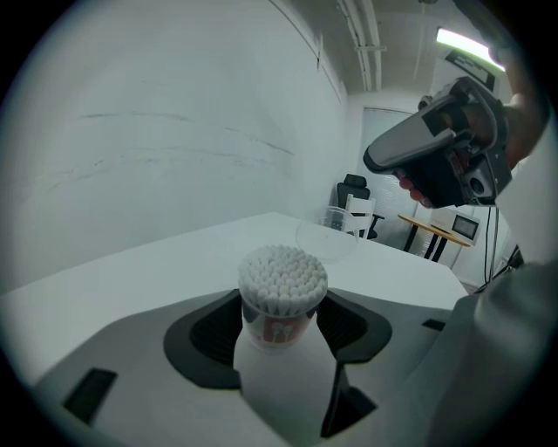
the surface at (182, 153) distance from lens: 33.6 centimetres
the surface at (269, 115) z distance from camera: 56.1 centimetres
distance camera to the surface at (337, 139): 146.7 centimetres
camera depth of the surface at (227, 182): 50.9 centimetres
